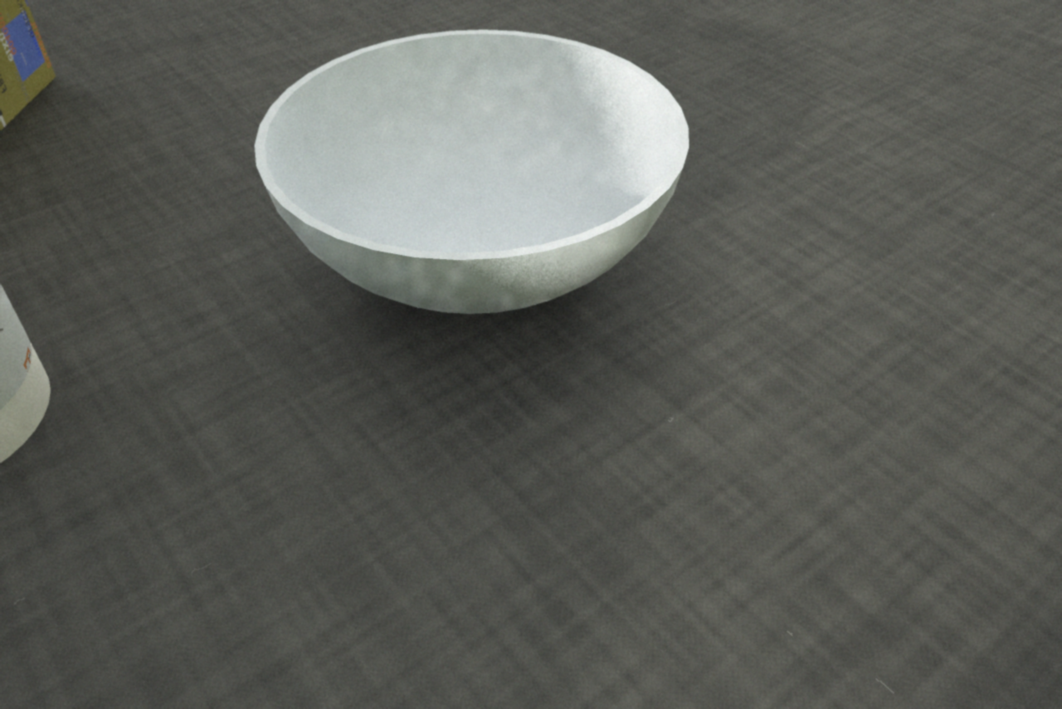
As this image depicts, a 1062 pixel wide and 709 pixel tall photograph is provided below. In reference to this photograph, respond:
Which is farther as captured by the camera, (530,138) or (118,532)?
(530,138)

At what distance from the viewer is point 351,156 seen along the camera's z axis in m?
0.335

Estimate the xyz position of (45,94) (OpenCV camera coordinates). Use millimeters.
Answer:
(-212, -113, 408)

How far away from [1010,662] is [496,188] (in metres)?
0.224

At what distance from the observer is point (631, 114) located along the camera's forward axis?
1.074ft

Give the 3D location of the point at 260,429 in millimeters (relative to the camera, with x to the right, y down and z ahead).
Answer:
(-78, 22, 268)

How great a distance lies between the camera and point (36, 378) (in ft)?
0.886

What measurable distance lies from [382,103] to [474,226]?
59 millimetres

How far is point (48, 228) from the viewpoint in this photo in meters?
0.338

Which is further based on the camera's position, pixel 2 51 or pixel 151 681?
pixel 2 51

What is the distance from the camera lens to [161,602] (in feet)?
0.749

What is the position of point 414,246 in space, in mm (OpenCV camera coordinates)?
(-40, -37, 323)

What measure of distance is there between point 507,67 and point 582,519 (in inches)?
7.21

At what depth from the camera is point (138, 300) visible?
12.16 inches

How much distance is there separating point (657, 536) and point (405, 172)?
0.570 ft

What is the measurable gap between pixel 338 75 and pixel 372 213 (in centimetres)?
5.0

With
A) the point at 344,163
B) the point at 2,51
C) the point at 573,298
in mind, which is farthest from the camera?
the point at 2,51

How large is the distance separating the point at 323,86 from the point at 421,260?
0.360ft

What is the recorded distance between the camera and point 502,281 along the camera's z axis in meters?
0.256

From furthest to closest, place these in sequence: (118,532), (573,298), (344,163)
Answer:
(344,163), (573,298), (118,532)

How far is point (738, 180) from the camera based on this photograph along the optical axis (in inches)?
14.12

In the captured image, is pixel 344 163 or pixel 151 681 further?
pixel 344 163

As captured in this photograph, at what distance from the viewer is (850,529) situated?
24.3 centimetres
